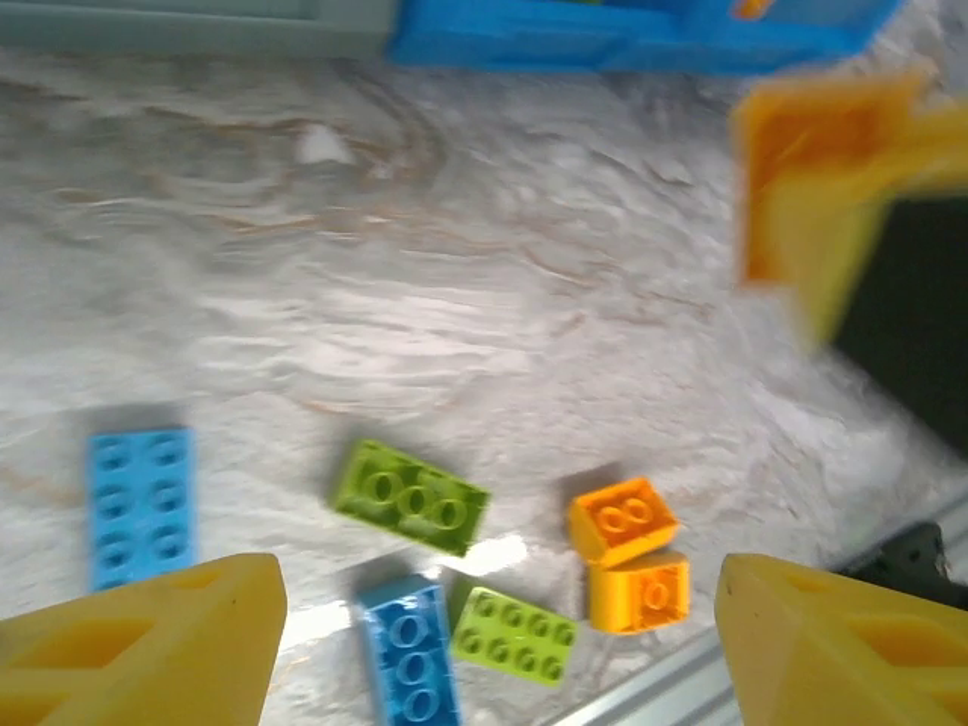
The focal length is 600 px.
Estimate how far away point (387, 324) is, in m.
0.27
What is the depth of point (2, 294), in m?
0.20
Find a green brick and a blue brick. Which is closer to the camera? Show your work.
Green brick: pixel (387, 490), depth ~ 24.5 cm
Blue brick: pixel (139, 472), depth ~ 20.1 cm
Comparison: 20.1 < 24.5
Answer: blue brick
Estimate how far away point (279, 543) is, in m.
0.24
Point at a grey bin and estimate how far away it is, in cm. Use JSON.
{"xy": [297, 29], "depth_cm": 20.9}
